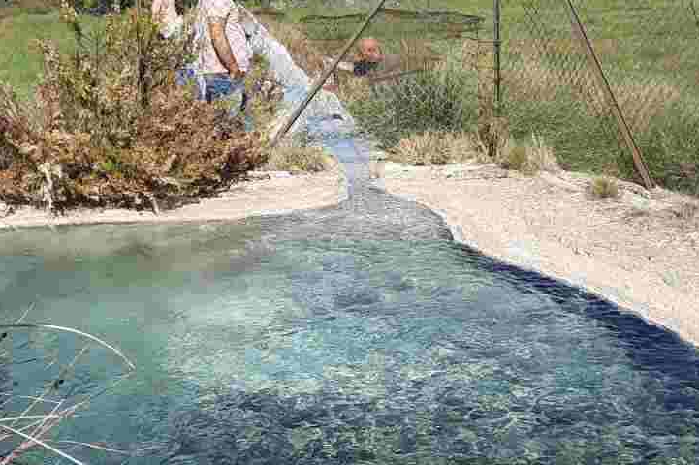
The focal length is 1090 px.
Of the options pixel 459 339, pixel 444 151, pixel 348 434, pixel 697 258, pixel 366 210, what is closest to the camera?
pixel 348 434

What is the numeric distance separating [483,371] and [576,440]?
72 centimetres

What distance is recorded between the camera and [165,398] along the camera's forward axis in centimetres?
457

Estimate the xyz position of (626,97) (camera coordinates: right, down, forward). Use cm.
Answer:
(250, -122, 1000)

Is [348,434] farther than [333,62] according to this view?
No

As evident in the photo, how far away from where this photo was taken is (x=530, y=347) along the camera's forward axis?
5146mm

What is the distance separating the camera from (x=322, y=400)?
15.0 feet

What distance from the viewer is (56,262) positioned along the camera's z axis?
6.57 meters

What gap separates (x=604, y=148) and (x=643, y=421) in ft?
17.1

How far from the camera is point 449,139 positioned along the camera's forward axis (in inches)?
375

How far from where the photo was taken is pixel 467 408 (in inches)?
176

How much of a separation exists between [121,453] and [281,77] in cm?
788

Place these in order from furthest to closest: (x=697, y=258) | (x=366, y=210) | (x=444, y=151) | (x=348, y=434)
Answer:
(x=444, y=151) → (x=366, y=210) → (x=697, y=258) → (x=348, y=434)

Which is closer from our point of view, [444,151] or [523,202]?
[523,202]

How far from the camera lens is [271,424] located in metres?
4.33

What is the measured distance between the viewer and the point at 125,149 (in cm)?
784

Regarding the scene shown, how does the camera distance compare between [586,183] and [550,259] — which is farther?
[586,183]

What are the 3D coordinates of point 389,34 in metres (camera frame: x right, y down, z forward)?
(0.47, -2.37, 13.16)

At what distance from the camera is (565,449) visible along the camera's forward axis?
4.14 metres

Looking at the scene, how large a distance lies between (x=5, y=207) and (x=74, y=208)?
19.3 inches

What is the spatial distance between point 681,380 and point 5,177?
4.95m

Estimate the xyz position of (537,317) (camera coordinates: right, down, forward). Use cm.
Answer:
(95, 43, 557)

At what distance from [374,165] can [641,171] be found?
2.49 meters
